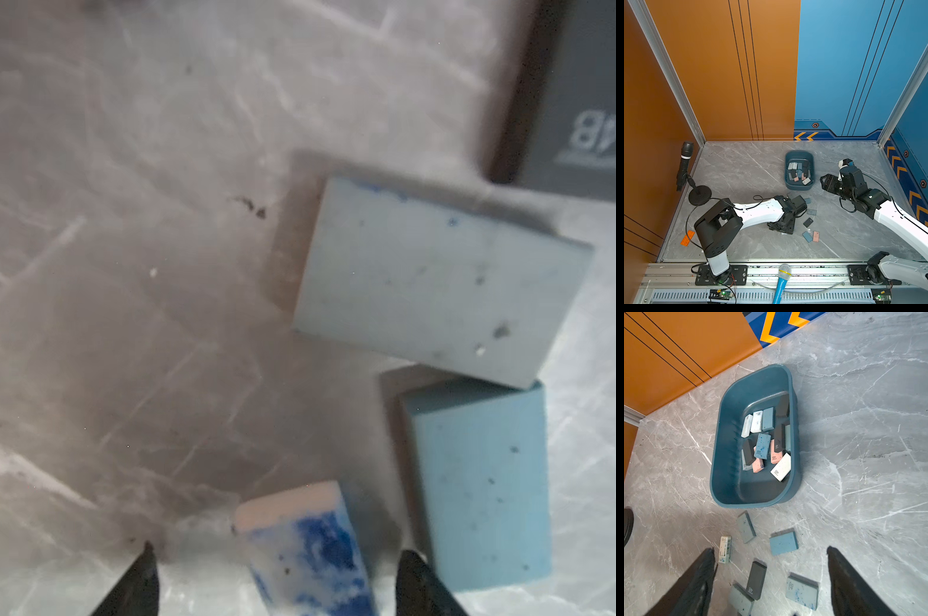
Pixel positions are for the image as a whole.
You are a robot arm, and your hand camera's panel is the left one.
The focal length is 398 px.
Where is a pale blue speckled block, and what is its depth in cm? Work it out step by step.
Location: (481, 485)
Opposite edges: (413, 491), (547, 473)
Span in the image = sqrt((547 - 413)**2 + (491 - 473)**2) = 135 px
Physical span ~ 2.6 cm
Distance = focal length * physical span / span in the image = 398 * 2.6 / 135 = 7.7 cm
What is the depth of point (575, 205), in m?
0.069
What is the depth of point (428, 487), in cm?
8.0
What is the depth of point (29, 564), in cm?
10.5
